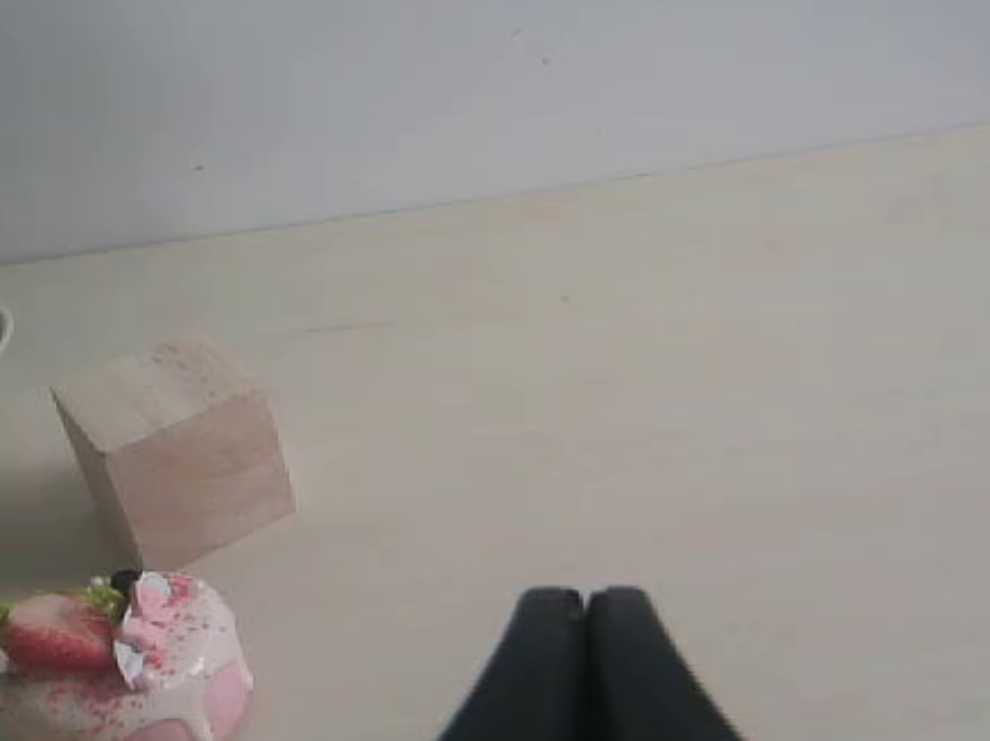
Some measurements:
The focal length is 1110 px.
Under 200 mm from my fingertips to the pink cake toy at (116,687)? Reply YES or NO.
NO
